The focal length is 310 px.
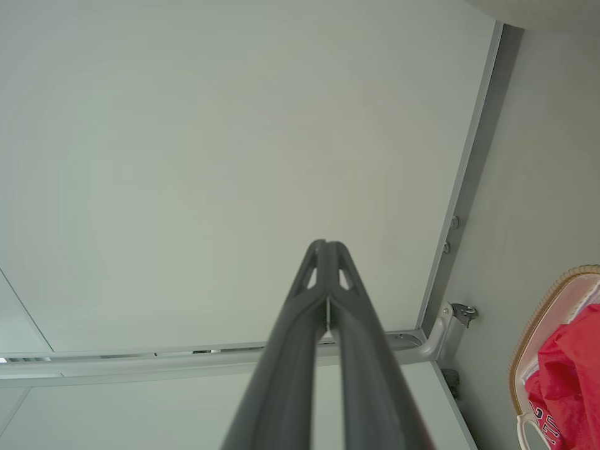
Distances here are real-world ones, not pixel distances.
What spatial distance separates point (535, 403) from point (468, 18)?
2.203ft

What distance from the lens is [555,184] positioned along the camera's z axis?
534 mm

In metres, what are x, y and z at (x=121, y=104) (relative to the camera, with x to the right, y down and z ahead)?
(-0.350, -0.236, 0.613)

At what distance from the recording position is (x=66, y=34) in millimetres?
549

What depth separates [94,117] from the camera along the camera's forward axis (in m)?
0.621

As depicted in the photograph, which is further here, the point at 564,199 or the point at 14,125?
the point at 14,125

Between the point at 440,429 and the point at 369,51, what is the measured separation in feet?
2.854

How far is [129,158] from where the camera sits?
2.182 ft

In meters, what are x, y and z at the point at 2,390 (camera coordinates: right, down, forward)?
(-0.785, 0.438, 0.808)

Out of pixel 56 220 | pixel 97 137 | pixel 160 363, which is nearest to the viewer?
pixel 97 137

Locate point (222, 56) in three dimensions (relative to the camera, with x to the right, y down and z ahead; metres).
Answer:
(-0.146, -0.320, 0.586)

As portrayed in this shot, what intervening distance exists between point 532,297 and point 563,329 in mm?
273

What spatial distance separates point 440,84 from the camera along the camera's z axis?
62.0cm

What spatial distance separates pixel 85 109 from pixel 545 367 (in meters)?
0.896

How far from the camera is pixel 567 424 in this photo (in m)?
0.368

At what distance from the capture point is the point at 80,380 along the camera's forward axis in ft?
2.764

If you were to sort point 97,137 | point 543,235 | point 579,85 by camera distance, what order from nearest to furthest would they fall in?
point 579,85 → point 543,235 → point 97,137

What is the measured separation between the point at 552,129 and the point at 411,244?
0.409m

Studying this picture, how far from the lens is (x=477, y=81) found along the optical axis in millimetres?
617

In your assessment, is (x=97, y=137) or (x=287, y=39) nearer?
(x=287, y=39)

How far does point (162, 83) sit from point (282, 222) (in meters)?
0.388

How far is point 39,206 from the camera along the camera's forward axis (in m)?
0.707

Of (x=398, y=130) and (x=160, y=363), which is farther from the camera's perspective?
(x=160, y=363)
